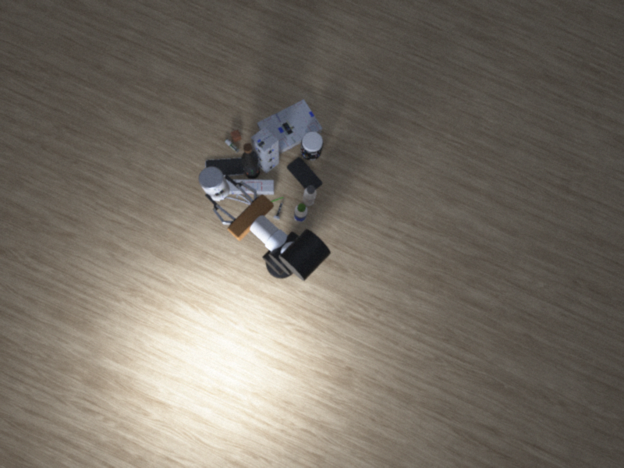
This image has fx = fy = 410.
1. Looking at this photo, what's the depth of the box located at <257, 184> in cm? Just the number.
157
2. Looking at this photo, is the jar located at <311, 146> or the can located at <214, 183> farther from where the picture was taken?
jar
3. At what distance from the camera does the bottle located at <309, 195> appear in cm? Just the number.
150
